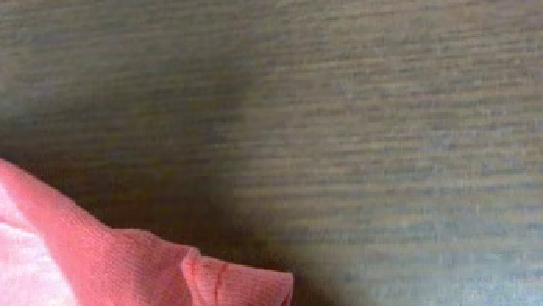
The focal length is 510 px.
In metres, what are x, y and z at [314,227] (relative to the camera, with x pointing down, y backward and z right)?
(0.023, -0.160, 0.013)

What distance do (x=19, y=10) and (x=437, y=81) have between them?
14.3 centimetres

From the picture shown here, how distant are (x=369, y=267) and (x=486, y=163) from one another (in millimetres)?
46

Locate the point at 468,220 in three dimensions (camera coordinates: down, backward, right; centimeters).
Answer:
(2.0, -15.4, 5.8)

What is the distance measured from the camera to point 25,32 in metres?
0.172

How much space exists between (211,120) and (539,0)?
4.02 inches

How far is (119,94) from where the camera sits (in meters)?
0.168

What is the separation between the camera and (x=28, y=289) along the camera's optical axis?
0.173 metres

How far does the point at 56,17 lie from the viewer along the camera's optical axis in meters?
0.171

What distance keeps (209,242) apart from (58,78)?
78 mm

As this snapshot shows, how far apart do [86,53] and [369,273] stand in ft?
0.387

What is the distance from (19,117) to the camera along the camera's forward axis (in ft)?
0.569

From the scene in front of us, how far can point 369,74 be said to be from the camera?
0.157m

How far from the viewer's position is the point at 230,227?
0.537 ft

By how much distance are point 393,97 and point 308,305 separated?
7.0 cm

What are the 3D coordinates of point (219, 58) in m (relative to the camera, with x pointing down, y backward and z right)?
(-0.030, -0.163, -0.017)

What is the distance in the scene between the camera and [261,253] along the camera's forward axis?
16.3cm

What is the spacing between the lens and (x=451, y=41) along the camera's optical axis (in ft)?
0.504
